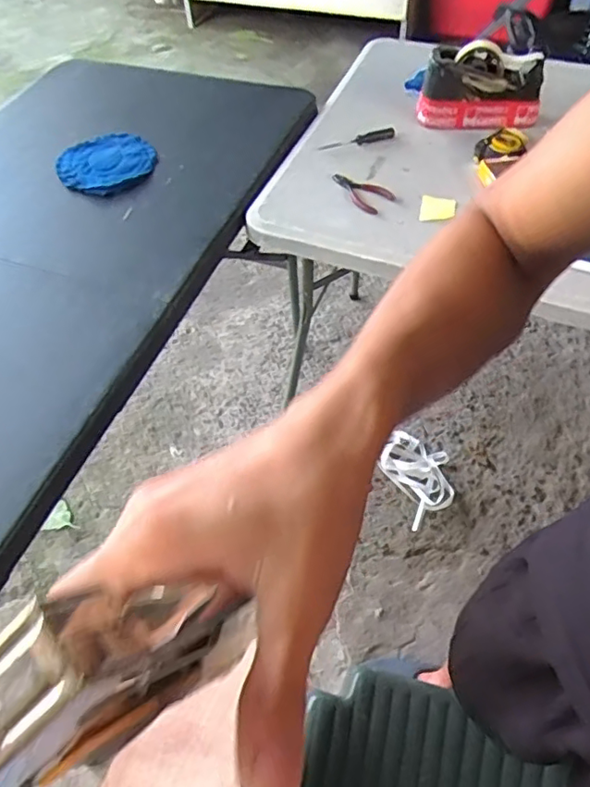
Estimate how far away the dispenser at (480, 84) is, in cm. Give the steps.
Opposite edges: (422, 85), (542, 85)
Actual size across the view ~ 20.9 cm
Size in the image = 542 - 422 = 120 px
Focal length ~ 560 px
Distance from the camera = focal length * actual size / size in the image = 560 * 20.9 / 120 = 97.5 cm
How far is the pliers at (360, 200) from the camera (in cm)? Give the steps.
Opposite edges: (332, 179), (396, 197)
Actual size across the view ~ 10.5 cm
Size in the image = sqrt((396 - 332)**2 + (197 - 179)**2) = 66 px
Distance from the camera = focal length * actual size / size in the image = 560 * 10.5 / 66 = 89.1 cm
